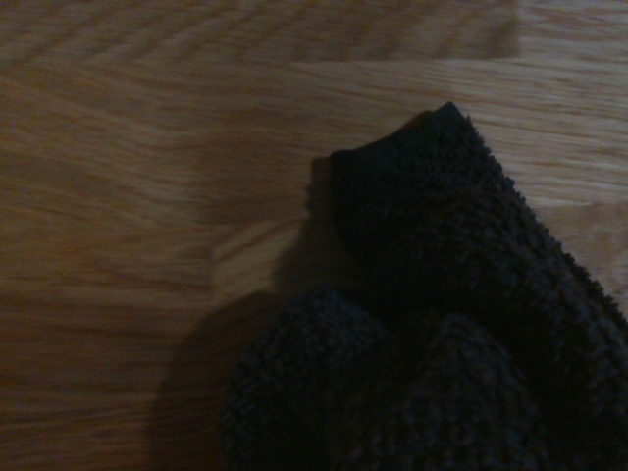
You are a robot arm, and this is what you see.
Prompt: How far does the spot at pixel <134, 249> lie from the point of view of this shot? [centimeters] Use a full sentence.
Response: The camera's distance to the spot at pixel <134, 249> comes out to 16.5 cm.

Prompt: For the spot at pixel <572, 23> and the spot at pixel <220, 363>, whose distance to the camera is larger? Use a full sentence.
Response: Checking the spot at pixel <572, 23> against the spot at pixel <220, 363>, the farther from the camera turns out to be the spot at pixel <572, 23>.

Prompt: I need to know if the spot at pixel <262, 94> is closer than 10 cm to the camera. Write 1 for yes and 0 for no.
Response: 0

Prompt: Give the depth of the spot at pixel <602, 63> relative to the camera. [centimeters] Use a full sentence.
Response: The camera is separated from the spot at pixel <602, 63> by 18.8 cm.

Prompt: I want to know how far the spot at pixel <306, 164> is from the camera. [centimeters] Use a full sentence.
Response: The estimated depth of the spot at pixel <306, 164> from the camera is 17.3 cm.

Prompt: Depth reading at the spot at pixel <386, 120>? [centimeters] Use a full sentence.
Response: The distance from the camera to the spot at pixel <386, 120> is 17.8 cm.

